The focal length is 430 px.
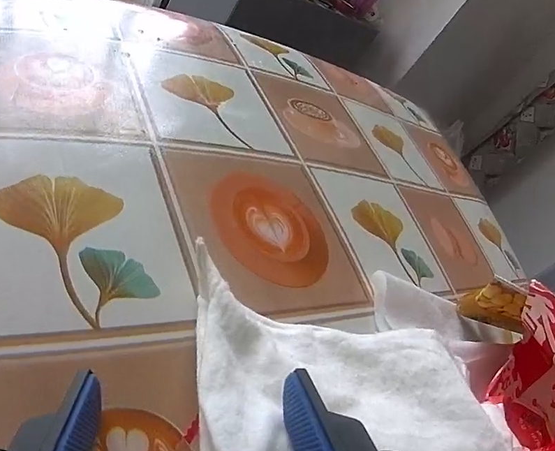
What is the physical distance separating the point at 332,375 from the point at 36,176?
5.42 inches

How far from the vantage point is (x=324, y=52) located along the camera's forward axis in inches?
46.22

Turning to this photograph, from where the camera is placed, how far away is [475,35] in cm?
123.1

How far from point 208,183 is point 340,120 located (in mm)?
178

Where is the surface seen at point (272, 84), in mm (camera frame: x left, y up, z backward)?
(0, 109, -322)

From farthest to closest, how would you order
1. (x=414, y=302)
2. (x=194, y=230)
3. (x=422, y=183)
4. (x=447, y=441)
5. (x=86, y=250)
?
(x=422, y=183) > (x=414, y=302) > (x=194, y=230) > (x=86, y=250) > (x=447, y=441)

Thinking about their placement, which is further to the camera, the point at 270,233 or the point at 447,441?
the point at 270,233

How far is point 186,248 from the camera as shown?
17.4 centimetres

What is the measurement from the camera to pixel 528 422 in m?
0.20

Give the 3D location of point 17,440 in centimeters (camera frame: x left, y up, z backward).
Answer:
(5.5, -4.6, -7.2)

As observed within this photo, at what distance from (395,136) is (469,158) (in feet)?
4.49

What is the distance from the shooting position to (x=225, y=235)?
0.625 ft

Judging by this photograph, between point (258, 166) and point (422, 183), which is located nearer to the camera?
point (258, 166)

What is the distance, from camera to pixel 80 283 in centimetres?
13.6

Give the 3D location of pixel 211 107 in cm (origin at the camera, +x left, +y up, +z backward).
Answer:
(3.8, 7.3, -25.4)

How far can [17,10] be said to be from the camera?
22.3 cm

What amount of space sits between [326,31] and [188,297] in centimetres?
110.8

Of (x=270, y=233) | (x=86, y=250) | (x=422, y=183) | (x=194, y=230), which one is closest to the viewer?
(x=86, y=250)

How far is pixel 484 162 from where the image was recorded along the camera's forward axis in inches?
60.28

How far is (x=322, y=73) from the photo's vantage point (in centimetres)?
39.6

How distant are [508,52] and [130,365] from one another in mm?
1714

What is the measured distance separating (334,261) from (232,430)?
0.423 feet
